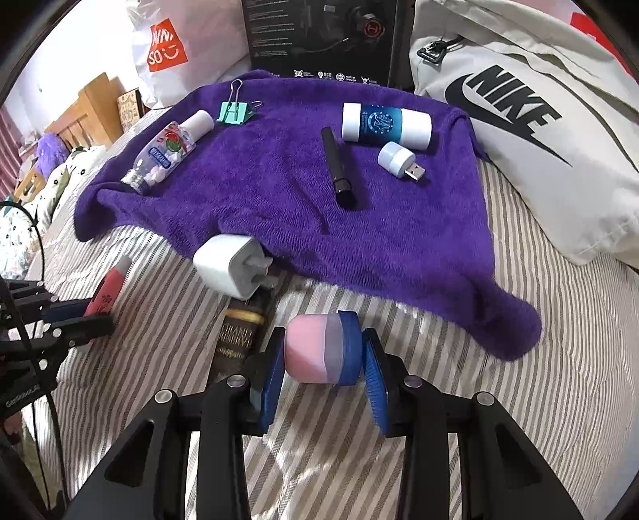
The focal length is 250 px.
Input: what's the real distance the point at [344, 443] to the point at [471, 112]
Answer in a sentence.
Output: The point at [344, 443] and the point at [471, 112] are 28.1 cm apart.
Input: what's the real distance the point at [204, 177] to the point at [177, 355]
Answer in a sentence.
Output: The point at [204, 177] and the point at [177, 355] are 14.8 cm apart.
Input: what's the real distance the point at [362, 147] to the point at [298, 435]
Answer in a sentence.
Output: The point at [362, 147] and the point at [298, 435] are 21.4 cm apart.
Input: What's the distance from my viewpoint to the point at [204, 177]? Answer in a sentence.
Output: The distance between the lens and the point at [204, 177] is 18.5 cm.
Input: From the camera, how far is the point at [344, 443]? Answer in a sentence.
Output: From the viewpoint of this photo, the point at [344, 443] is 10.2 cm away.
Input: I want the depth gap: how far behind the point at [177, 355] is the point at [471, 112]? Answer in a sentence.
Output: The extra depth of the point at [471, 112] over the point at [177, 355] is 4.6 cm.
